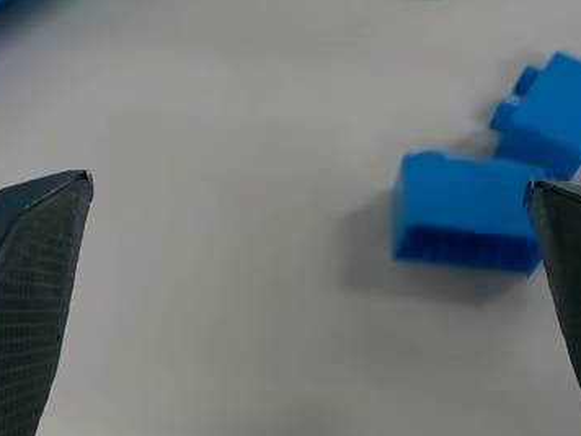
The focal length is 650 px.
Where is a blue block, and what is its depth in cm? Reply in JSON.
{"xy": [459, 213], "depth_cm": 13.6}
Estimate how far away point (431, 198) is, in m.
0.139
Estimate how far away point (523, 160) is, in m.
0.159
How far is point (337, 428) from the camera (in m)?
0.117
